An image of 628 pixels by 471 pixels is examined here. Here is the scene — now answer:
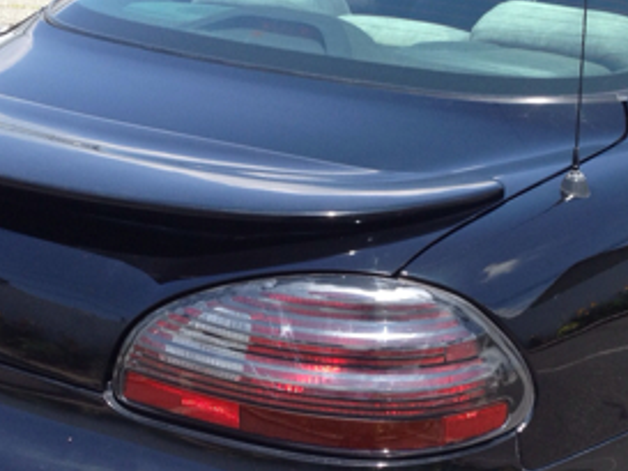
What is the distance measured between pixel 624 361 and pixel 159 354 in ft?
2.30

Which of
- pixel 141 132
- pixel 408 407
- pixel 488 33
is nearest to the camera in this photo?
pixel 408 407

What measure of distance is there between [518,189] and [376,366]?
378 mm

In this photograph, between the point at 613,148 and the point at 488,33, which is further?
the point at 488,33

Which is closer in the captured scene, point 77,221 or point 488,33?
point 77,221

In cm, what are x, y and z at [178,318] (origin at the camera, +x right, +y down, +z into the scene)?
(-19, 12, 193)

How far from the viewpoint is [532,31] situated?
268 centimetres

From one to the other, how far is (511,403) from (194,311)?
1.51 ft

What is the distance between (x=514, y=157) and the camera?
85.0 inches

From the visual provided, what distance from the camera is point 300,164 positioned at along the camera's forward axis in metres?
2.10

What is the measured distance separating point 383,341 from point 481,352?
0.47ft

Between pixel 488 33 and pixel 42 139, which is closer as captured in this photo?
pixel 42 139

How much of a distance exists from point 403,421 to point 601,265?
41 centimetres

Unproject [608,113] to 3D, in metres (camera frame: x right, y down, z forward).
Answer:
(0.50, -0.21, 2.34)

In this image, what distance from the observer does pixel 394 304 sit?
6.14ft

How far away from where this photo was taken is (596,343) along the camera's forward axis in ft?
6.65

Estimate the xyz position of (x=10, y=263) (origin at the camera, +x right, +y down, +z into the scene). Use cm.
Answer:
(-44, 4, 205)

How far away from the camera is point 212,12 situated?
9.55 feet

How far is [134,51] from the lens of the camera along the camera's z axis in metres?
2.70

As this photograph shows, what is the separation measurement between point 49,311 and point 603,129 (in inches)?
37.4

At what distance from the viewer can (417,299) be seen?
188cm

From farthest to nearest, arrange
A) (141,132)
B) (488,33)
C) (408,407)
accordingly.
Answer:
(488,33), (141,132), (408,407)

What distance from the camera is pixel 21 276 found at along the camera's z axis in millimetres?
2037
